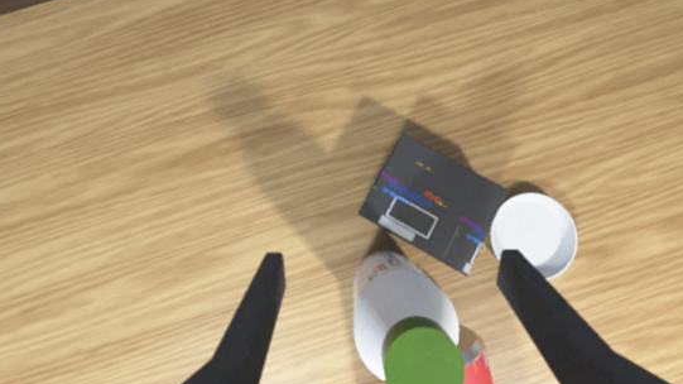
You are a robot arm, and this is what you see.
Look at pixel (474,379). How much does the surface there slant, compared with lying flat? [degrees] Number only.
28

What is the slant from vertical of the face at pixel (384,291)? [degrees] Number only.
25

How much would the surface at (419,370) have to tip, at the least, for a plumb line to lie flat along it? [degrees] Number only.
90

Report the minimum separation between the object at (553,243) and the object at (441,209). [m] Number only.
0.01

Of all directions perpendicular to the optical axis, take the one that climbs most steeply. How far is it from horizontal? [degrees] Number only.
4

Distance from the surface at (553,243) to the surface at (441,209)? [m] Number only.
0.11

